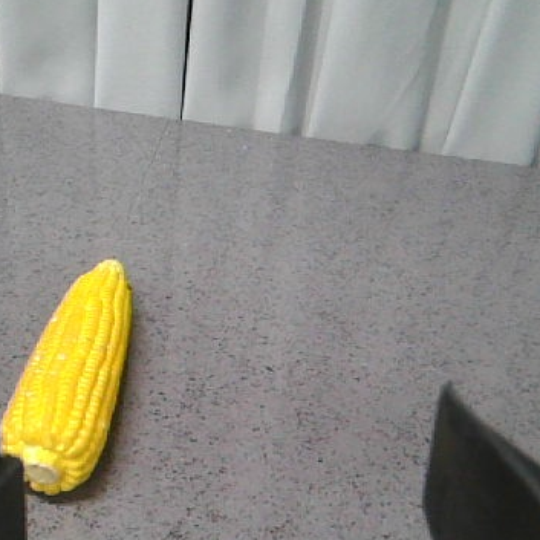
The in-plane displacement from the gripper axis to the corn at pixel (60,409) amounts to 8 centimetres to the left and 12 centimetres down.
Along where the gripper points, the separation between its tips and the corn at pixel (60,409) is 22 centimetres.
